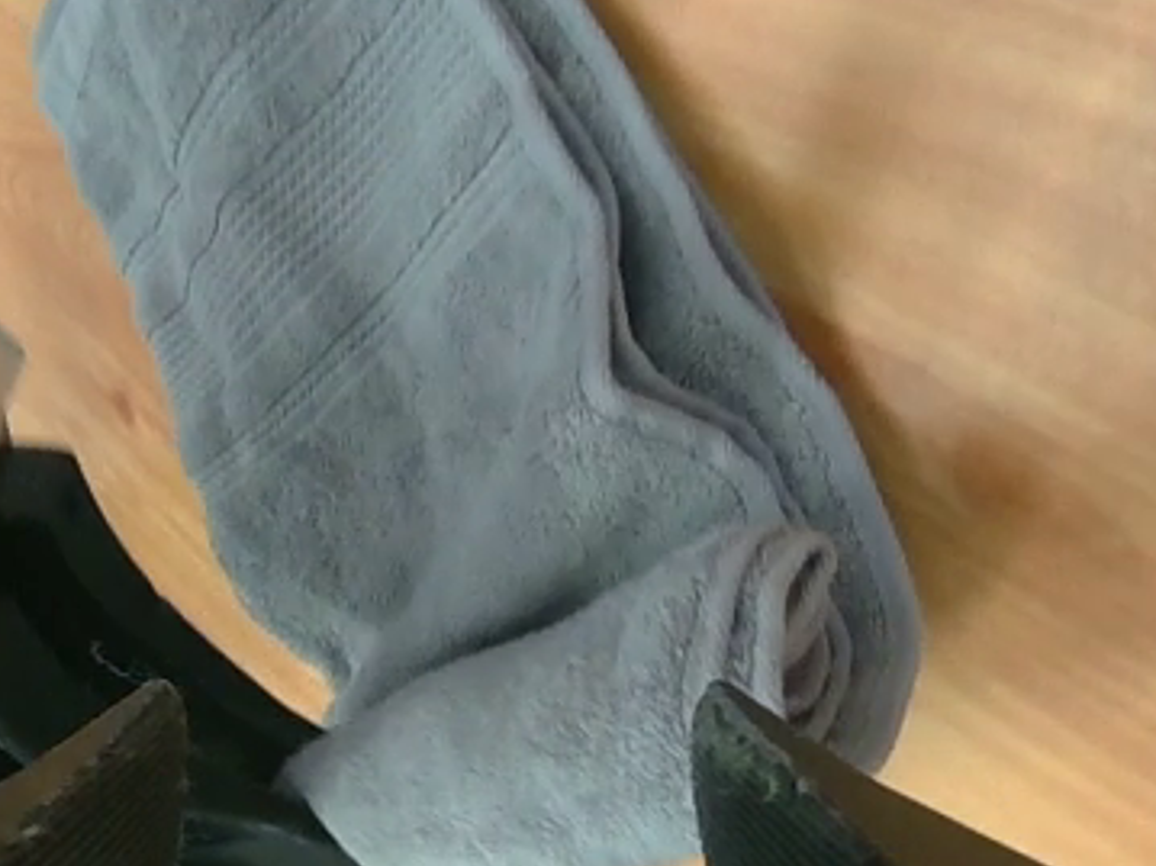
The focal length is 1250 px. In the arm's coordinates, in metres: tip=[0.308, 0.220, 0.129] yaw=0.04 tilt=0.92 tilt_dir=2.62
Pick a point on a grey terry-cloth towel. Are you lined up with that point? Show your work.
Grey terry-cloth towel: pixel (523, 465)
Spot straight below the gripper: (934, 470)
Error right in the image ≈ -0.083 m
Error up in the image ≈ -0.018 m
Image right, in the arm's axes = (cos(yaw), sin(yaw)) = (cos(0.04), sin(0.04)) = (0.999, 0.040)
Image up, in the arm's axes = (-sin(yaw), cos(yaw)) = (-0.040, 0.999)
Move = error right * image right + error up * image up = -0.083 * (0.999, 0.040) + (-0.018) * (-0.040, 0.999) = (-0.082, -0.021) m
Goal = tip + move = (0.308, 0.220) + (-0.082, -0.021) = (0.226, 0.199) m
Length of the move = sqrt((-0.082)^2 + (-0.021)^2) = 0.085 m
Lined up (within 0.02 m)? 0.085 >= 0.02, so no
